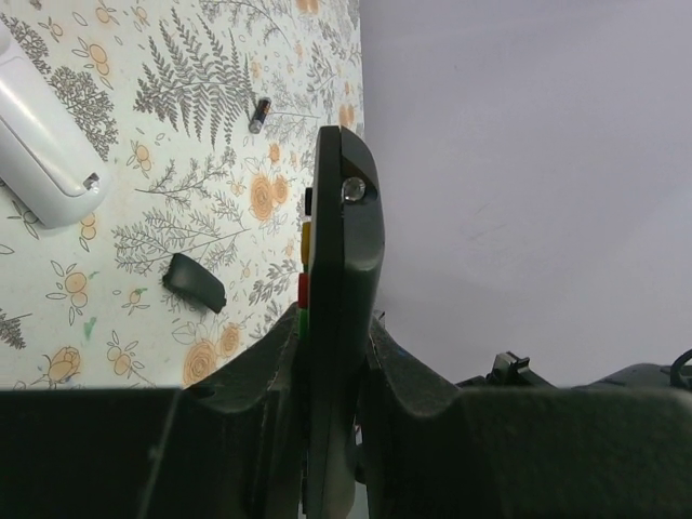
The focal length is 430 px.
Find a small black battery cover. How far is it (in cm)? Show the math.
Pixel: (195, 283)
Endpoints: (186, 301), (205, 269)
Apparent size = √((205 − 186)² + (301 − 269)²) = 37 px
Actual size ≈ 2.7 cm
Depth = focal length × actual size / apparent size = 430 × 2.7 / 37 = 31.4 cm
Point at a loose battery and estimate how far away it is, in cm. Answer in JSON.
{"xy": [260, 115], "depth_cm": 39.9}
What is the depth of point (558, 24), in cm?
66.1
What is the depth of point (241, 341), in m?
0.387
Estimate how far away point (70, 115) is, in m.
0.227
